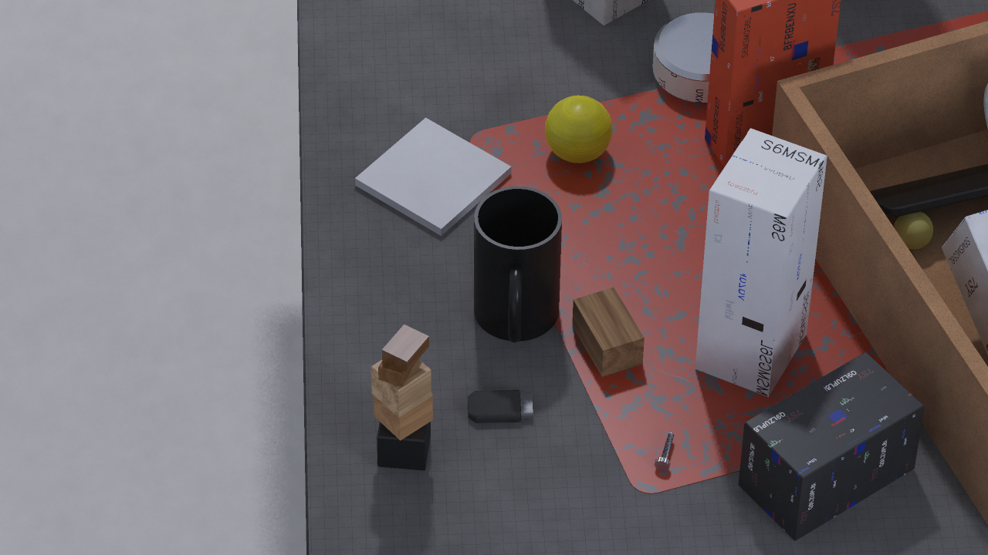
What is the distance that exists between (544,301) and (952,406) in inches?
13.19

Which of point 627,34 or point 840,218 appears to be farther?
point 627,34

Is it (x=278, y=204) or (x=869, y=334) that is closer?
(x=869, y=334)

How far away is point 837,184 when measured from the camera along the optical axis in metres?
2.600

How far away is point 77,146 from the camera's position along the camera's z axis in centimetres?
388.4

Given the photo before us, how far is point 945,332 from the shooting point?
2.476m

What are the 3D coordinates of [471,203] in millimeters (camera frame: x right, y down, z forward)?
(-19, -62, 2721)

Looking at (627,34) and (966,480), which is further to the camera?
(627,34)

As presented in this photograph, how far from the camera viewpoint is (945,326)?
248.0 cm

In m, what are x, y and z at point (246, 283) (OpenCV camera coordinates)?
(-0.281, 0.007, 3.737)

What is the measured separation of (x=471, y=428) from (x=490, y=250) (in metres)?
0.140

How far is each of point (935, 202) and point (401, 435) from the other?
49.7cm

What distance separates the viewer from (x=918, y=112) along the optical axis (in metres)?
2.737

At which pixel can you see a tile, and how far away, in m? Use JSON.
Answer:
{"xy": [433, 176], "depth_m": 2.740}

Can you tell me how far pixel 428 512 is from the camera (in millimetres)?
2509

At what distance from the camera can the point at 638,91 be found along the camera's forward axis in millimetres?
2824

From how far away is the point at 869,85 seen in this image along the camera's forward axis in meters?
2.688

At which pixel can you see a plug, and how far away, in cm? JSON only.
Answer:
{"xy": [499, 406], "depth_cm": 256.9}

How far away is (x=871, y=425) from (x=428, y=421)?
338mm
